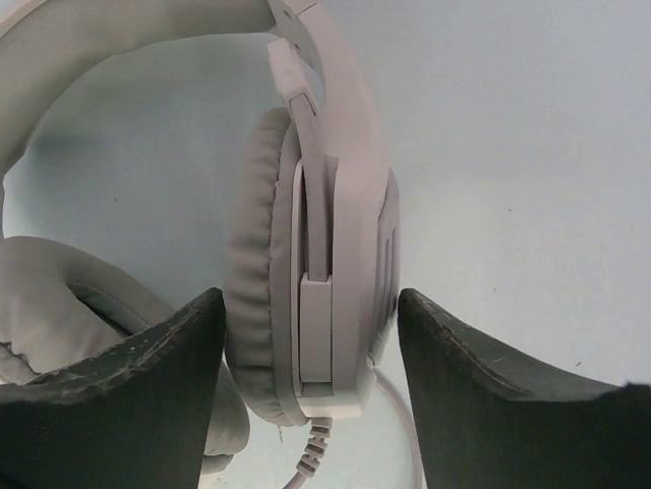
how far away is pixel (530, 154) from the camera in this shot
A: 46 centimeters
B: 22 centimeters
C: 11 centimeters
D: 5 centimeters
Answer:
B
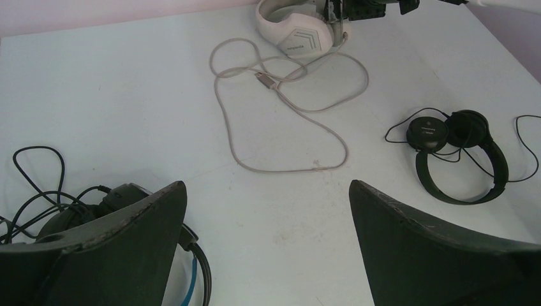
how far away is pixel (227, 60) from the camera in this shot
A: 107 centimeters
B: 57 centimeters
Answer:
B
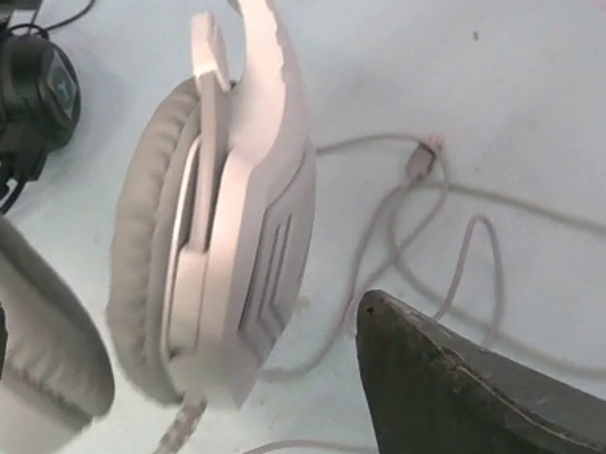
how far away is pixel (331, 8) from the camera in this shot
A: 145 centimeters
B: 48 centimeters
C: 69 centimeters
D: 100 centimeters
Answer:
C
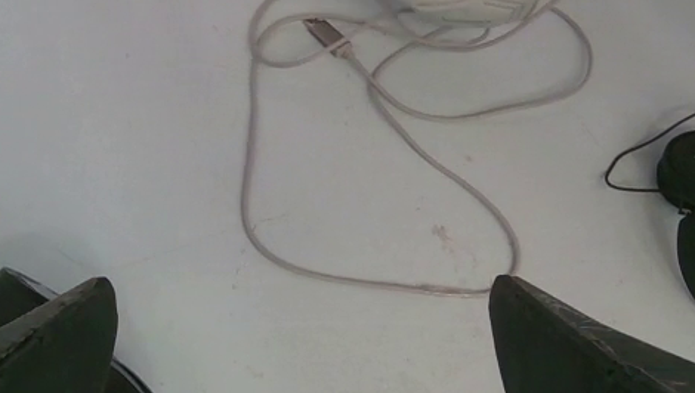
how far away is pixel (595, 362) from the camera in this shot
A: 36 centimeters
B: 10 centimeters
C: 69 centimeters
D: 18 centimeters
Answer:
B
